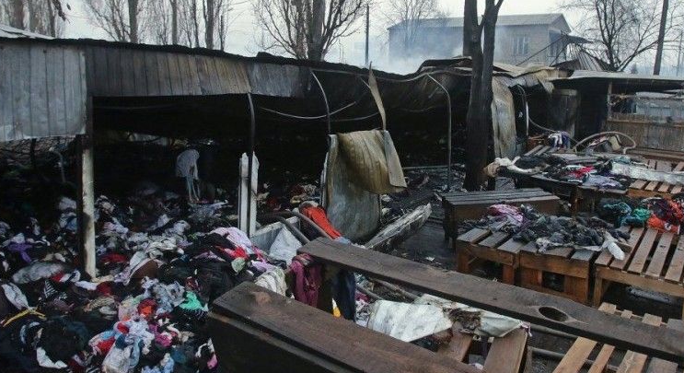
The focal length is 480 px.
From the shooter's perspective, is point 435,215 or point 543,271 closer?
point 543,271

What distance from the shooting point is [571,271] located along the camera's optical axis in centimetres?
515

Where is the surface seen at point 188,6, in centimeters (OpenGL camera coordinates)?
(-643, 749, -1938)

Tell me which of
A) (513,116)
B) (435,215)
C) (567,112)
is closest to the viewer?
(435,215)

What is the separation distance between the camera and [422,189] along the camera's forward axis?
11032 millimetres

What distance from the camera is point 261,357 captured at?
132 cm

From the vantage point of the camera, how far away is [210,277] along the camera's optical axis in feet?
15.3

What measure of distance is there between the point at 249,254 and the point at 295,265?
310 centimetres

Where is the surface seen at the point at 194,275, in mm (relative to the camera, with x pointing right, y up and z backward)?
(-1499, -906, -4783)

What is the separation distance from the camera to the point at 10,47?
3.85 m

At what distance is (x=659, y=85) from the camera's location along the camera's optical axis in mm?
14470

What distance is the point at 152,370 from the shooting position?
12.2 ft

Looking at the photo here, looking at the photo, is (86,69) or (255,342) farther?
(86,69)

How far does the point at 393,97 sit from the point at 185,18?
1460cm

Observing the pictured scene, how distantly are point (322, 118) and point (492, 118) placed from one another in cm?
495

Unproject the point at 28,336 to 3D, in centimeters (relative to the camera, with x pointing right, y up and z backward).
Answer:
(-254, -122, -372)

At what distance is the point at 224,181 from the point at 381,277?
308 inches

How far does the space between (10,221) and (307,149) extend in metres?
5.69

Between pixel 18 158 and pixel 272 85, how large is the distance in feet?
22.6

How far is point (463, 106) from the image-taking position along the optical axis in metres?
11.1

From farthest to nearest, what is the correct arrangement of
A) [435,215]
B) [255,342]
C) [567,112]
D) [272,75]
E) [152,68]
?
[567,112] > [435,215] > [272,75] > [152,68] > [255,342]

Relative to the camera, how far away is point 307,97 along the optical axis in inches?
266

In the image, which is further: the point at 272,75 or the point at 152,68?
the point at 272,75
